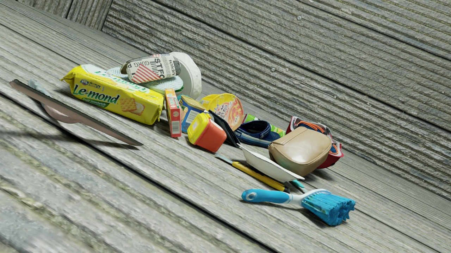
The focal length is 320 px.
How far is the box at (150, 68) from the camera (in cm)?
91.3
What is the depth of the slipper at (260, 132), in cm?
119.7
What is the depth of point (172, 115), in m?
0.825
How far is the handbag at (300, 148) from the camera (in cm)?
102.9
